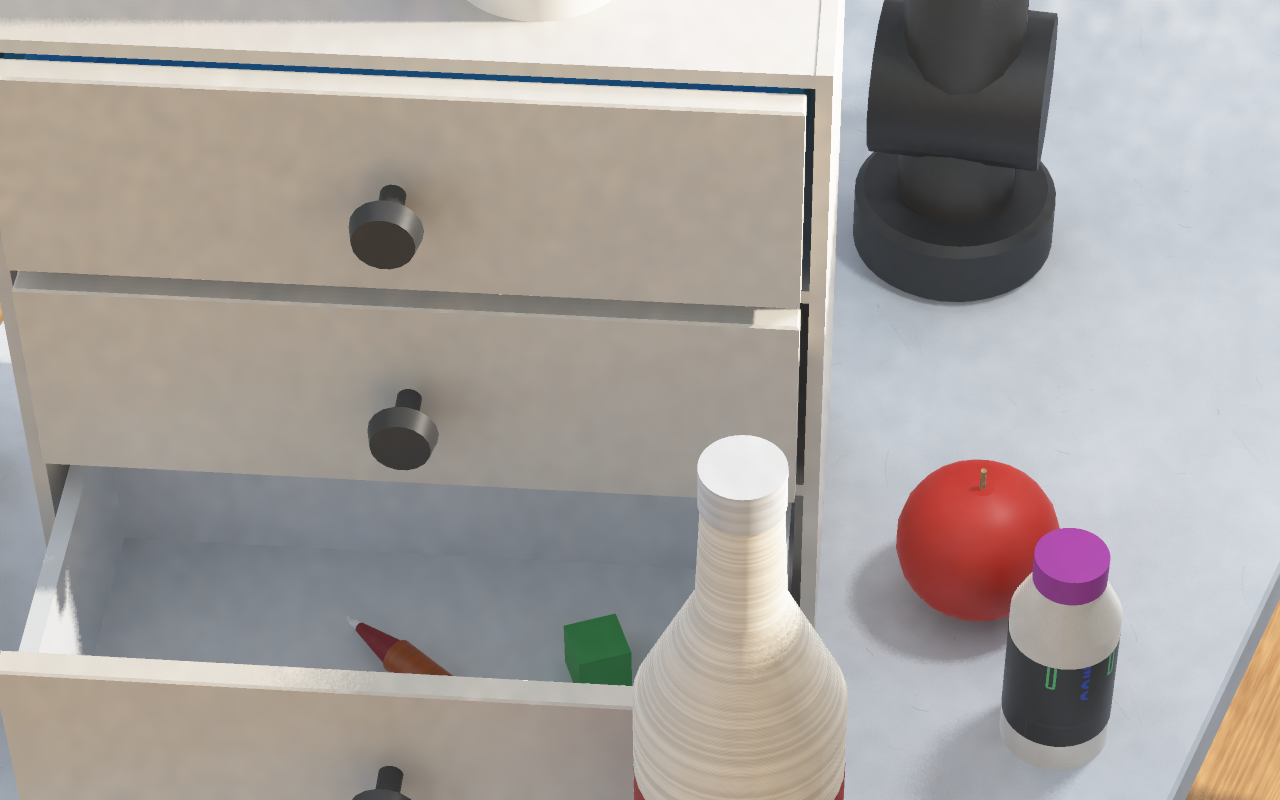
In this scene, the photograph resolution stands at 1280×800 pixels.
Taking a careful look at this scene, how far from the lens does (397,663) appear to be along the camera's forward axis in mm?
1476

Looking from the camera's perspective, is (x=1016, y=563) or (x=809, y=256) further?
(x=1016, y=563)

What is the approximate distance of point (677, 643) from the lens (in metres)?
1.22

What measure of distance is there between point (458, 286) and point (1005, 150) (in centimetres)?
35.5

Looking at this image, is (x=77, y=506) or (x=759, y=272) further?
(x=77, y=506)

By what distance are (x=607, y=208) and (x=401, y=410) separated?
0.401 ft

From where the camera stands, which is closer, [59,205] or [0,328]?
[59,205]

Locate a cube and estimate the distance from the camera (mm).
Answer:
(598, 652), 1466 mm

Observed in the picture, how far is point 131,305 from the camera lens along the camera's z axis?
4.482ft

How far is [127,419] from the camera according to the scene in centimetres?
141.1

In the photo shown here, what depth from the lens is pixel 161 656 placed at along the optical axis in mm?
1497

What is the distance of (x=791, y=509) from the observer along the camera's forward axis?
4.768 feet

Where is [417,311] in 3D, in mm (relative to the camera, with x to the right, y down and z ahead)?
(-85, -34, 1356)

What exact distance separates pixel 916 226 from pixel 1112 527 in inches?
7.16

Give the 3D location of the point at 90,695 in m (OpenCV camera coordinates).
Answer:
(-0.213, 0.114, 1.372)

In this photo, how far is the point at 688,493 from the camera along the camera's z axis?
55.65 inches

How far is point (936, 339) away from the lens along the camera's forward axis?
1.64 m

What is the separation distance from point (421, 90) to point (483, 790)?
28.8 centimetres
